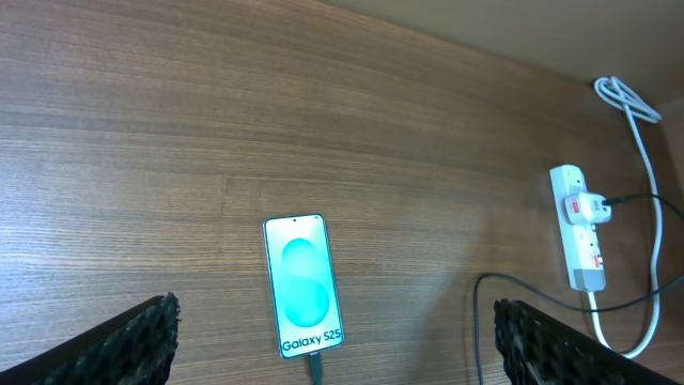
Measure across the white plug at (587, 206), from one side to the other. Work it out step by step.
True size ≈ 4.8 cm
Edges: (587, 193), (587, 224)
Apparent size = 224 - 193 = 31 px
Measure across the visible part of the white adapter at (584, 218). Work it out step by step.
True size ≈ 20.3 cm
Edges: (575, 166), (598, 290)
Apparent size = √((598 - 575)² + (290 - 166)²) = 126 px
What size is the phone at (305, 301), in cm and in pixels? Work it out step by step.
True size ≈ 14.3 cm
Edges: (293, 216), (313, 351)
Apparent size = √((313 - 293)² + (351 - 216)²) = 136 px
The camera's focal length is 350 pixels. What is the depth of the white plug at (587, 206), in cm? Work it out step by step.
Distance from the camera = focal length × true size / apparent size = 350 × 4.8 / 31 = 54.2 cm
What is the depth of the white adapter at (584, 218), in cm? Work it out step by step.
Distance from the camera = focal length × true size / apparent size = 350 × 20.3 / 126 = 56.4 cm
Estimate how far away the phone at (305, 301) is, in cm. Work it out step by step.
Distance from the camera = focal length × true size / apparent size = 350 × 14.3 / 136 = 36.8 cm
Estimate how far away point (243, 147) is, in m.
0.397
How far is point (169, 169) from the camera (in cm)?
36.0
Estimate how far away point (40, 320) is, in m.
0.289
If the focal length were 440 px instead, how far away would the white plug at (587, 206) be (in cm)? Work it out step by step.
Distance from the camera = focal length × true size / apparent size = 440 × 4.8 / 31 = 68.1 cm
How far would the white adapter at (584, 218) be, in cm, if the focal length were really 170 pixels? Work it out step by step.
Distance from the camera = focal length × true size / apparent size = 170 × 20.3 / 126 = 27.4 cm
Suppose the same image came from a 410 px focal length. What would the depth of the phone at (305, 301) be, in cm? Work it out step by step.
Distance from the camera = focal length × true size / apparent size = 410 × 14.3 / 136 = 43.1 cm
